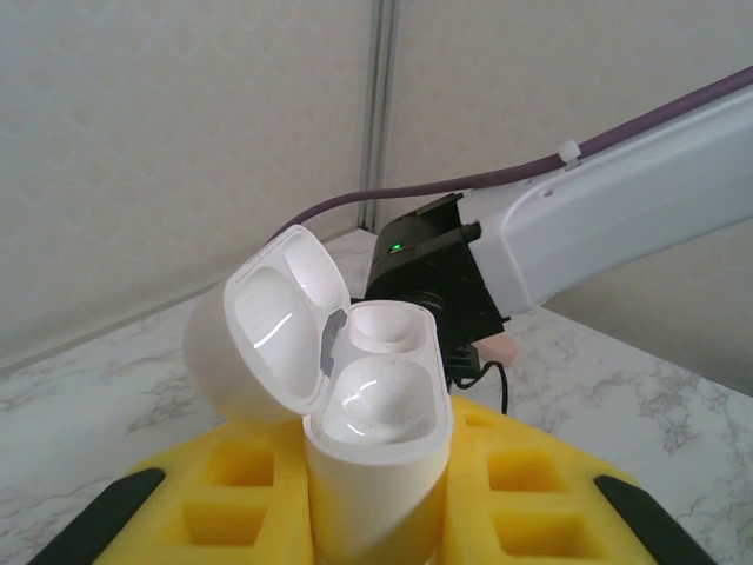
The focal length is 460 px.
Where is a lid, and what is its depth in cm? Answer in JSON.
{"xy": [260, 336], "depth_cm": 6.3}
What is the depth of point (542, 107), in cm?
69.5
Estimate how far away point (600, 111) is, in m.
0.647
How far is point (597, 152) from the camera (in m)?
0.217
